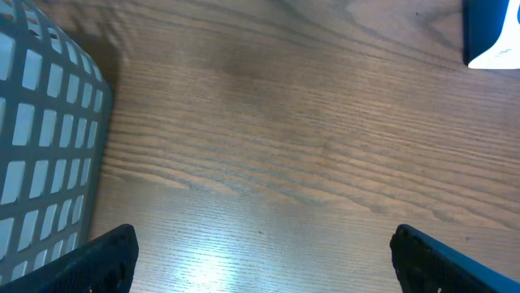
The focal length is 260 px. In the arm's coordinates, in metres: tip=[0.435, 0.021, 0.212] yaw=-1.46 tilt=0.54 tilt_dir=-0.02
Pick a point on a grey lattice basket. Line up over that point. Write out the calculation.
Grey lattice basket: at (54, 92)
Where the gripper would land: (246, 190)
Gap right in the picture ≈ -0.142 m
Gap up in the picture ≈ 0.079 m
Picture right, in the arm's axes = (cos(yaw), sin(yaw)) = (cos(-1.46), sin(-1.46)) = (0.111, -0.994)
Picture up, in the arm's axes = (-sin(yaw), cos(yaw)) = (0.994, 0.111)
Move = gap right × picture right + gap up × picture up = -0.142 × (0.111, -0.994) + 0.079 × (0.994, 0.111) = (0.063, 0.150) m
Goal = tip + move = (0.435, 0.021) + (0.063, 0.150) = (0.498, 0.171) m
Distance to move = √(0.063² + 0.150²) = 0.163 m
Lined up already (within 0.02 m)? 0.163 ≥ 0.02, so no
